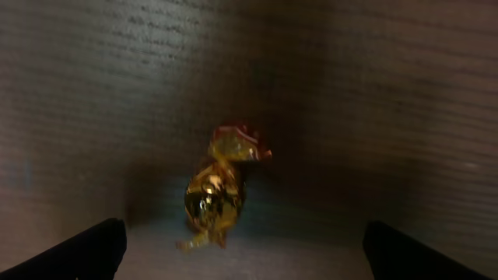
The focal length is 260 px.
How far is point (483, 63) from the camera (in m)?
0.08
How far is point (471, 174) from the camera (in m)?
0.10
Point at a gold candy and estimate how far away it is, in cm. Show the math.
Location: (215, 197)
Edges: (193, 176), (244, 203)
Span in the image = √((244 − 193)² + (203 − 176)²) = 58 px
Actual span ≈ 2.0 cm
Distance = focal length × actual span ÷ span in the image = 260 × 2.0 ÷ 58 = 9.0 cm
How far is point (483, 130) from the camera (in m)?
0.09
